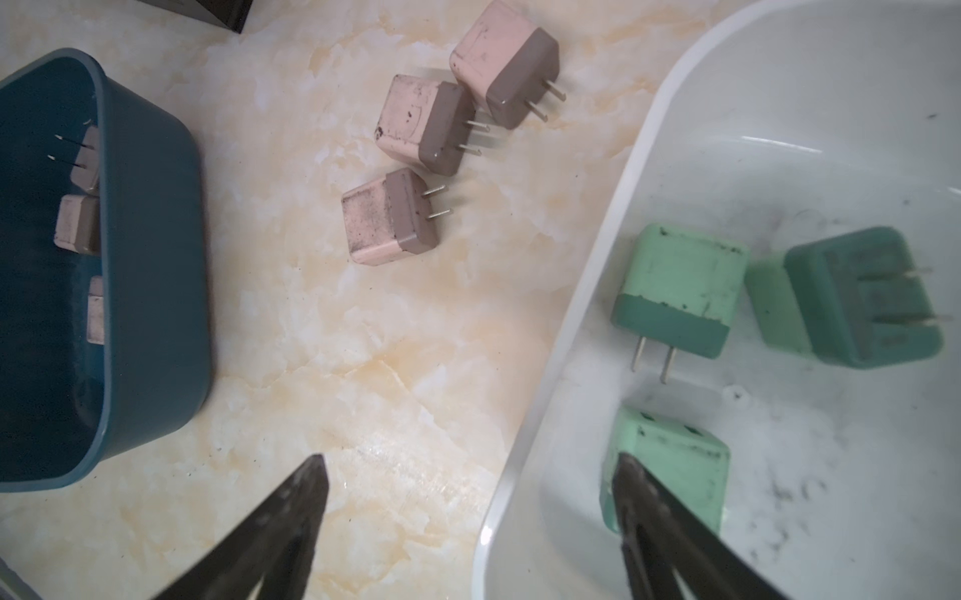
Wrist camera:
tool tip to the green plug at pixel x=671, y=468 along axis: 3 cm
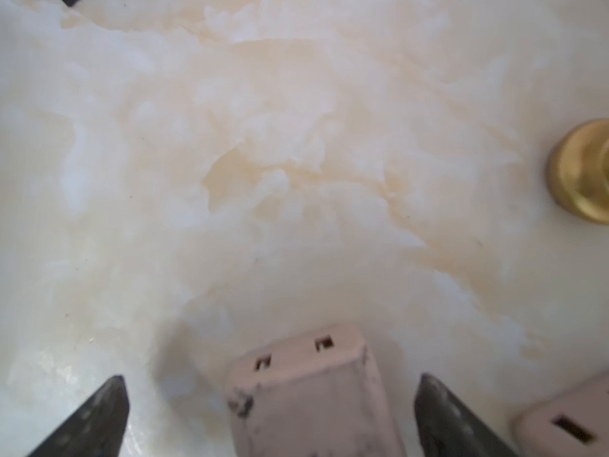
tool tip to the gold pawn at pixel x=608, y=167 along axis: 3 cm
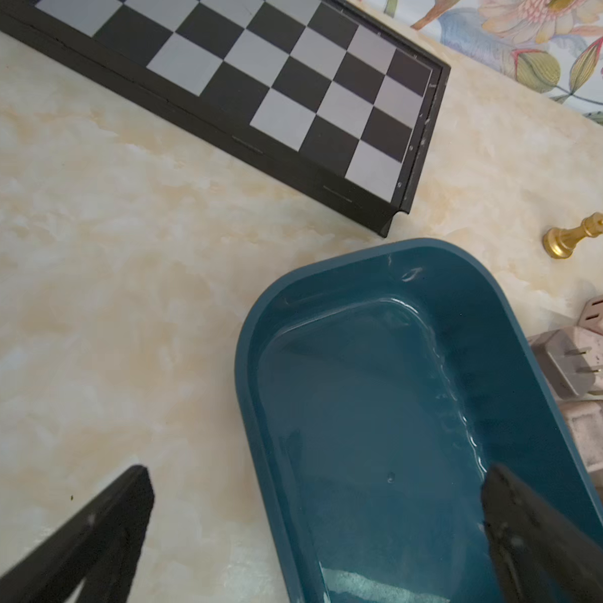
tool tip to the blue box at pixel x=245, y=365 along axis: 6 cm
